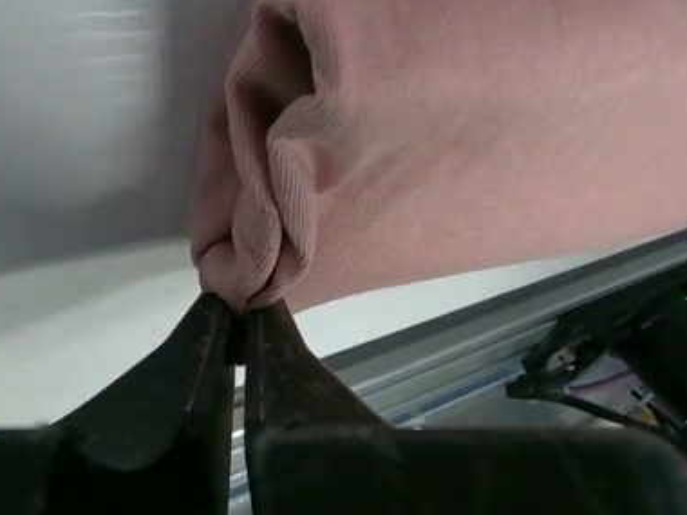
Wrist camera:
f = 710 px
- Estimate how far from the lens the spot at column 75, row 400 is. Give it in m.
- 0.184 meters
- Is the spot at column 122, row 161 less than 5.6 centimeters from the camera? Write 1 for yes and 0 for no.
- 0
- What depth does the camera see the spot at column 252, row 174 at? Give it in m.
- 0.123 meters
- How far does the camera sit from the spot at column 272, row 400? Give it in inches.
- 3.4 inches
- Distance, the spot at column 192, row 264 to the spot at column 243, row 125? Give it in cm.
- 5.4 centimeters
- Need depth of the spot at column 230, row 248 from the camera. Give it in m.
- 0.141 meters
